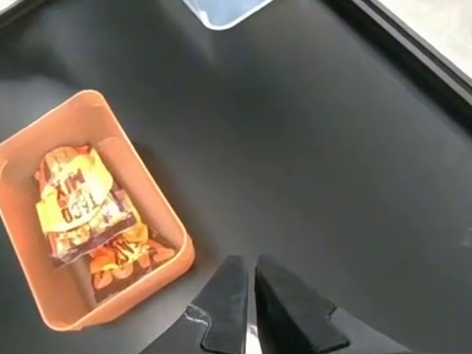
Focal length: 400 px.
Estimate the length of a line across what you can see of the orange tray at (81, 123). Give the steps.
Physical size ≈ 13.4 cm
Edge pixels: (17, 255), (148, 173)
Apparent size = sqrt((148 - 17)^2 + (255 - 173)^2) = 155 px
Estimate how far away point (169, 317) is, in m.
0.35
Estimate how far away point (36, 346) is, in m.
0.36
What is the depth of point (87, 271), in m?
0.36
